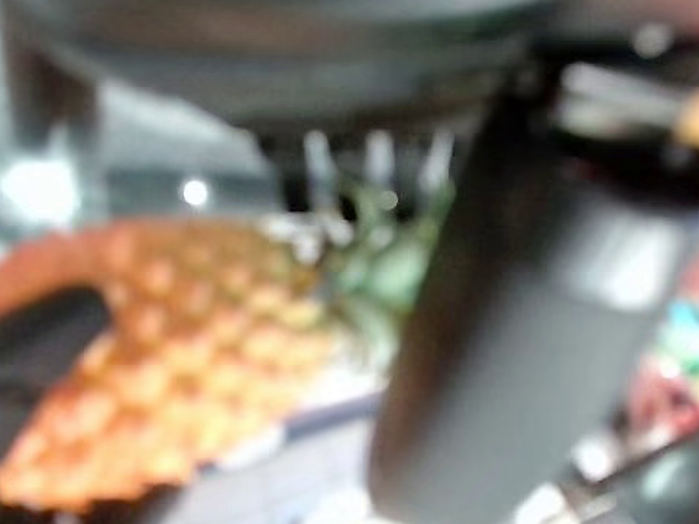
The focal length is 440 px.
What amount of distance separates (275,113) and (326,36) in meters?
0.032

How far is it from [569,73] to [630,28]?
1.2cm

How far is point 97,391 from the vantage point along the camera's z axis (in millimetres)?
137

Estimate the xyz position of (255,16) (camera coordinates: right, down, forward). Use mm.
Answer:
(-16, -42, 78)

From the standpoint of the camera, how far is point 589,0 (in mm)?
69

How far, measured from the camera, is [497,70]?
86 mm

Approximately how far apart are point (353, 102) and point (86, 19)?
5.4 cm

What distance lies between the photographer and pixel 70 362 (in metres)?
0.126

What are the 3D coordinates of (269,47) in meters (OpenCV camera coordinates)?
(-0.015, -0.041, 0.086)

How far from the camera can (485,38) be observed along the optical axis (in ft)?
0.255

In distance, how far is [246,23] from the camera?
81 mm

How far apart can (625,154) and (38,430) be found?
164mm

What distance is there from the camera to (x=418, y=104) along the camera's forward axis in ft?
0.333

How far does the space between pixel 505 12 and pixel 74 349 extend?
0.132m

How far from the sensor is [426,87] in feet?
0.311

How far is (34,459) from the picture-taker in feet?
0.441

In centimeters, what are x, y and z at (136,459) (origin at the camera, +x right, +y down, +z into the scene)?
(-6.7, 6.3, 14.4)
